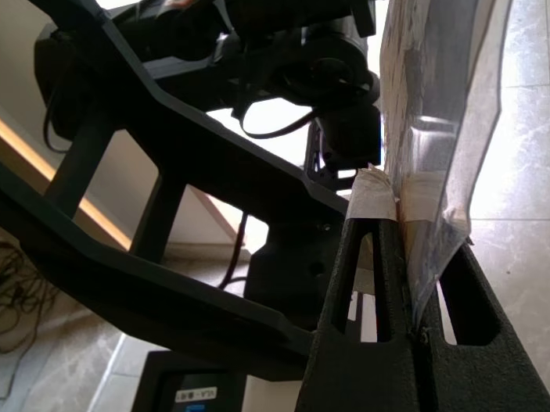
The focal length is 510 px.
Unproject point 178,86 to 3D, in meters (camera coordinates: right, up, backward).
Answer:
(-0.100, 0.126, -0.554)

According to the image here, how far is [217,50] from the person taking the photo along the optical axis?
0.536 meters

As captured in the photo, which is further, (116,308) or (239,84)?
(239,84)

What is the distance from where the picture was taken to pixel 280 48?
49.5 centimetres

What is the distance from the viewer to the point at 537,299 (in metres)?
1.293

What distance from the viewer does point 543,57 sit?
5.961ft

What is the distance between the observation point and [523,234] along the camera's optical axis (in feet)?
4.662

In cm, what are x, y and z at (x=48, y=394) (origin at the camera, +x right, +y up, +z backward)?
(-72.1, -60.5, -175.3)

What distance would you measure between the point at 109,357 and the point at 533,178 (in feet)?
4.865

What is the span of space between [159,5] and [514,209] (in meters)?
1.300

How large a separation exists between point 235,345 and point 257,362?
15 mm

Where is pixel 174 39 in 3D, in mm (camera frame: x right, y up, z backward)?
(-97, 165, -519)

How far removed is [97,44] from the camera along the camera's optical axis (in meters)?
0.208

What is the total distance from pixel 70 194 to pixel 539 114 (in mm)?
1793

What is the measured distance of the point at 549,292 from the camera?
128.7 centimetres

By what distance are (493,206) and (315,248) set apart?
4.679 feet

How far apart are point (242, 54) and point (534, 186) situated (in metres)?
1.305

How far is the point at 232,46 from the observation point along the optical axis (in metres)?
0.525

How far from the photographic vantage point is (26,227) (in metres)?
0.171
